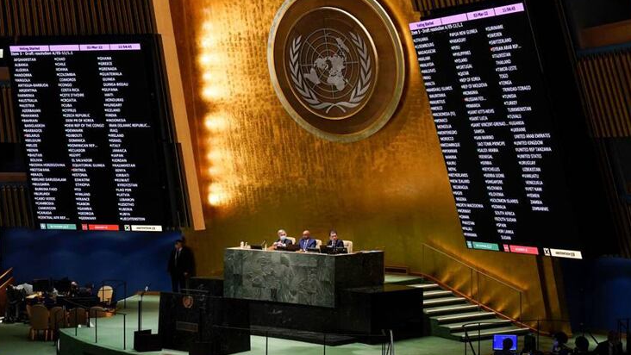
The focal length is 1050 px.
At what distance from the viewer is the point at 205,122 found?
907 inches

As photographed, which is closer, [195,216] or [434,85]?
[434,85]

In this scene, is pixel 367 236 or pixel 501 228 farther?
pixel 367 236

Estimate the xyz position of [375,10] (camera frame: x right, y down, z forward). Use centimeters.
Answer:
(114, -316, 1997)

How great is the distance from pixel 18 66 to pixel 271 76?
5.06 metres

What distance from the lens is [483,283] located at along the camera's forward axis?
769 inches

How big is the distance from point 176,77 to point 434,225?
18.6ft

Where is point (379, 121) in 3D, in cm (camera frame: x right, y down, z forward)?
(125, -110, 2044)

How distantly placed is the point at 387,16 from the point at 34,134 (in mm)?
7096

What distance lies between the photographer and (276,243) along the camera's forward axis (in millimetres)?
19488

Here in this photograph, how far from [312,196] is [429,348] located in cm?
538

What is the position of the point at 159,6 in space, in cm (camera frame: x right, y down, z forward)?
(-302, -330, 2030)

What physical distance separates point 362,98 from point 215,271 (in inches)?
224

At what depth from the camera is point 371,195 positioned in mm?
20945

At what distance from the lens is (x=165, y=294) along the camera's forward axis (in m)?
17.7

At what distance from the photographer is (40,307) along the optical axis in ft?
67.8

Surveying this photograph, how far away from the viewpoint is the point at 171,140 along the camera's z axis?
20.0 m

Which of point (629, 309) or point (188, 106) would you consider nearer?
point (629, 309)

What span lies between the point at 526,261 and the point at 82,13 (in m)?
9.51

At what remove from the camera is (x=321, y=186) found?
21643 mm

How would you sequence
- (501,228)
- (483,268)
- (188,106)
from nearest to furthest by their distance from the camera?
(501,228) < (483,268) < (188,106)

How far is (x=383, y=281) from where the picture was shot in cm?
1889

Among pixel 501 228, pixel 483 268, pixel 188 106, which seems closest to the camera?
pixel 501 228
